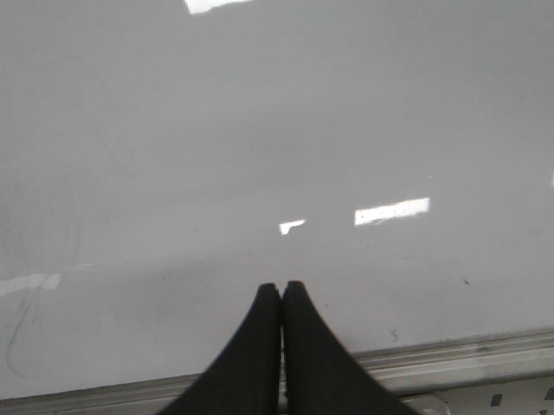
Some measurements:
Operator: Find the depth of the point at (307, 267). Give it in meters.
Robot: About 0.20 m.
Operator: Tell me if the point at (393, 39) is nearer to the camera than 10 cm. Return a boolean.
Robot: False
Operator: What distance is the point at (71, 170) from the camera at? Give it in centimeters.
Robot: About 21 cm from the camera.
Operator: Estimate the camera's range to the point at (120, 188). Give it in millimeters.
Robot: The depth is 207 mm.
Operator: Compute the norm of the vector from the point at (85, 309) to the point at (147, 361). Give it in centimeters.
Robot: About 4 cm apart.
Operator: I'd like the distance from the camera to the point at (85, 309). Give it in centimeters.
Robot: Its depth is about 21 cm.
